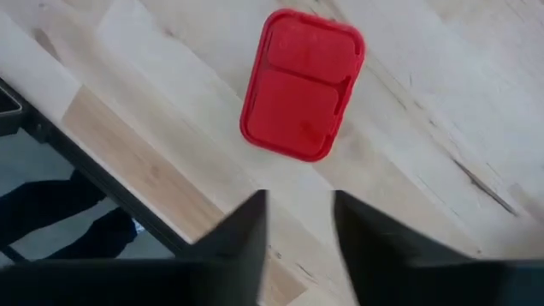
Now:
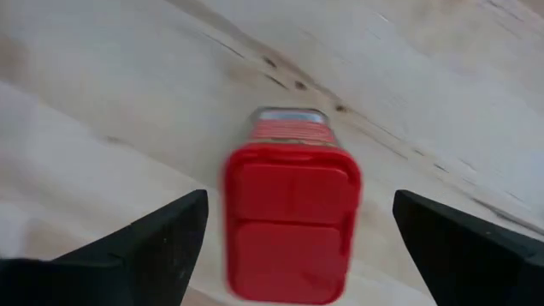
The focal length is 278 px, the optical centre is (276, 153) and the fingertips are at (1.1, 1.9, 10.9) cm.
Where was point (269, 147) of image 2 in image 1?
[303, 13]
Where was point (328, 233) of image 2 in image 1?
[330, 92]
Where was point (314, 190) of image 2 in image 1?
[328, 51]
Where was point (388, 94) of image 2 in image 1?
[403, 45]
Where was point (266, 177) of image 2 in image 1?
[295, 32]
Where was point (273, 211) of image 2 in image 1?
[293, 62]
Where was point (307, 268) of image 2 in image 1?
[306, 119]
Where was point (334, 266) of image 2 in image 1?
[327, 122]
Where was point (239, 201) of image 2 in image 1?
[270, 47]
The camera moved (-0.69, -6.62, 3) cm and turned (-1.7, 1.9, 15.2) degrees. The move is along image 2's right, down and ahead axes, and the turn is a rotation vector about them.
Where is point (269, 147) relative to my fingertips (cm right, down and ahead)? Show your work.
Same point in image 1: (303, 13)
Lens distortion: small
With the camera's turn undone = (303, 13) rotated by (1.7, -1.9, -15.2) degrees = (255, 2)
Shift in y = 2 - 147 = -145 px
Pixels from centre = 2 - 153 = -151 px
Depth = (focal length * move down - pixels from centre * move ahead) / shift = (278 * (-6.62) - (-151) * 3) / (-145) = (-1840.36 - (-453)) / (-145) = -1387.36 / (-145) = 9.6 cm
Right of the camera = (x - centre x) * depth / focal length = (269 - 276) * 9.6 / 278 = -0.2 cm
Down from the camera = (y - centre y) * depth / focal length = (147 - 153) * 9.6 / 278 = -0.2 cm
Offset = (right, down, depth) - fingertips = (-0.2, -0.2, 9.6) - (1.1, 1.9, 10.9) = (-1.3, -2.1, -1.3) cm
Between the fingers? no
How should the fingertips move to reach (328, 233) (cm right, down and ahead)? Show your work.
Same point in image 1: (330, 92)
Lens distortion: small
With the camera's turn undone = (330, 92) rotated by (1.7, -1.9, -15.2) degrees = (302, 73)
Shift in y = 73 - 233 = -160 px
Pixels from centre = 73 - 153 = -80 px
Depth = (focal length * move down - pixels from centre * move ahead) / shift = (278 * (-6.62) - (-80) * 3) / (-160) = (-1840.36 - (-240)) / (-160) = -1600.36 / (-160) = 10.0 cm
Right of the camera = (x - centre x) * depth / focal length = (328 - 276) * 10.0 / 278 = 1.9 cm
Down from the camera = (y - centre y) * depth / focal length = (233 - 153) * 10.0 / 278 = 2.9 cm
Offset = (right, down, depth) - fingertips = (1.9, 2.9, 10.0) - (1.1, 1.9, 10.9) = (0.8, 1.0, -0.9) cm
Between the fingers? yes
